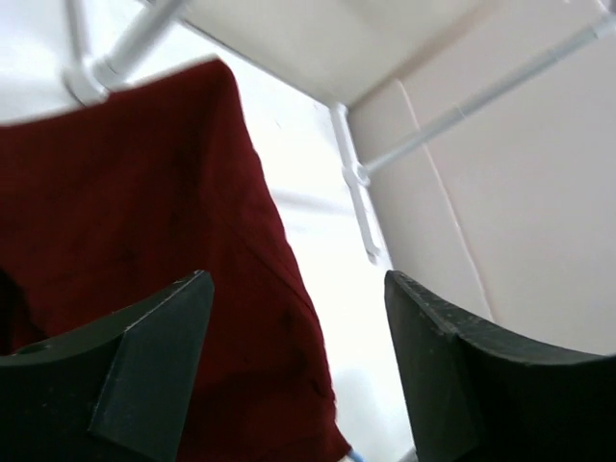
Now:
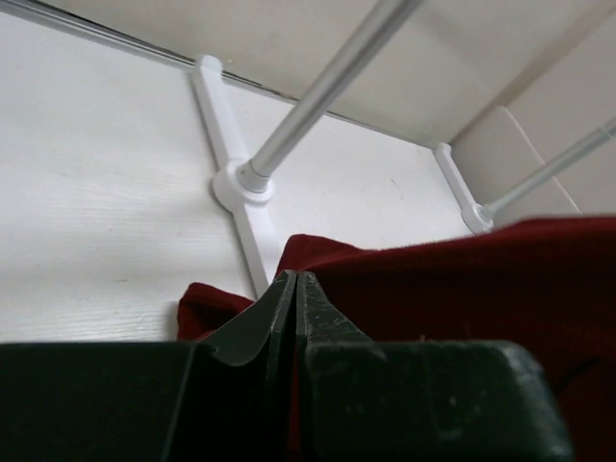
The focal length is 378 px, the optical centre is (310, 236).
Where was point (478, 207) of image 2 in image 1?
[358, 165]
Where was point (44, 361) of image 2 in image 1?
on the gripper
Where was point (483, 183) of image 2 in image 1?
[372, 148]
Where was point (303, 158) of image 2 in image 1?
hidden
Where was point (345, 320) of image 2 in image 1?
on the gripper
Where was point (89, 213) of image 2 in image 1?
out of view
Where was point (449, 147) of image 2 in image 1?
[345, 109]
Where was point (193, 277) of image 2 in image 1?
hidden
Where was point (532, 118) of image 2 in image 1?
[419, 95]
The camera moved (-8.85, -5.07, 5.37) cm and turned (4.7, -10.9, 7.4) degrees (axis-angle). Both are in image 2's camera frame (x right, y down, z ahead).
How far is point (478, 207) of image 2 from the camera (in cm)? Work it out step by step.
Match in image 1: (358, 165)
Lens distortion: small
Without the rotation = (358, 165) rotated by (-4.7, 10.9, -7.4) degrees = (424, 184)
Shift in x = 424 - 478 = -54 px
Pixels from centre = 424 - 310 = 114 px
Depth = (focal length × move right - pixels from centre × move ahead) / shift = (378 × (-8.85) - 114 × 5.37) / (-54) = (-3345.3 - 612.18) / (-54) = -3957.48 / (-54) = 73.3 cm
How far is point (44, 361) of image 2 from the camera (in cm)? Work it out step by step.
Match in image 1: it moves with the camera, so can't triangulate
Estimated depth ≈ 3.3 cm
